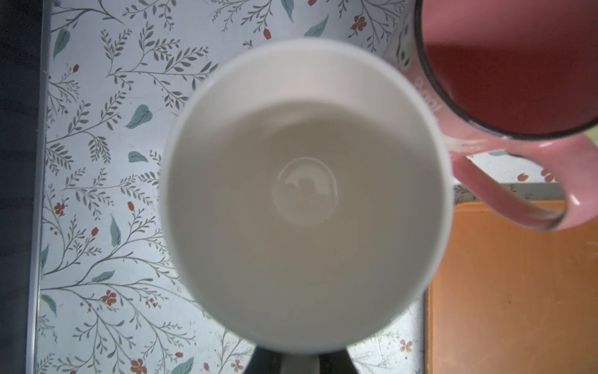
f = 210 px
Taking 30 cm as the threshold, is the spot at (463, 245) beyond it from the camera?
No.

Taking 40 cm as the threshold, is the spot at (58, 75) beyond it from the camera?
No.

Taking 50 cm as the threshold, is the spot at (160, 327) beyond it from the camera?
No.

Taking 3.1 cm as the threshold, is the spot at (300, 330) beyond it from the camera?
Yes.

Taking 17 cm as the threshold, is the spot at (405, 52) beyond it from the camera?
No.

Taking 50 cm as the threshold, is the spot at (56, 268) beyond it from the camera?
No.

